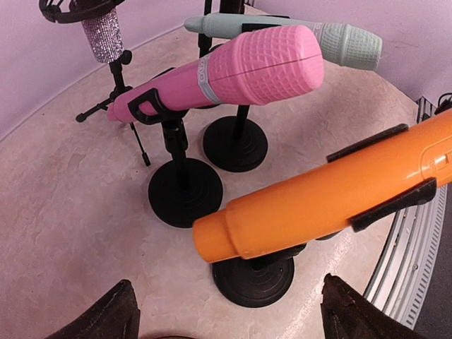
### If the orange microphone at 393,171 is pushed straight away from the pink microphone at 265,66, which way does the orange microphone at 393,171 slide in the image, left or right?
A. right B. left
A

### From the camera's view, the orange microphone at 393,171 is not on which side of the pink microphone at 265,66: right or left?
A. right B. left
B

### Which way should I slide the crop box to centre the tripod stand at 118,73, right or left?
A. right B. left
B

